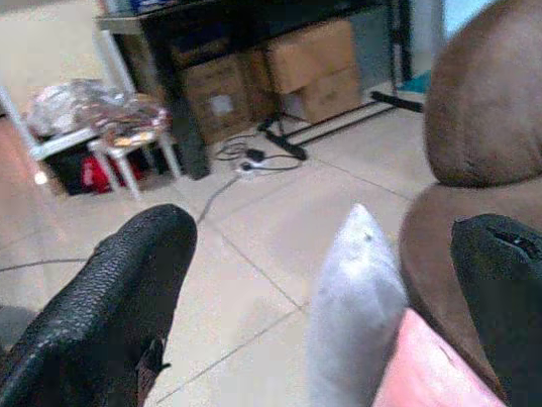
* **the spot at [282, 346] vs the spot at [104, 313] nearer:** The spot at [104, 313].
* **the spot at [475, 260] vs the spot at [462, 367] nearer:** The spot at [475, 260].
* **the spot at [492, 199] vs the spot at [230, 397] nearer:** The spot at [492, 199].
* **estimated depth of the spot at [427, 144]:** 0.710 m.
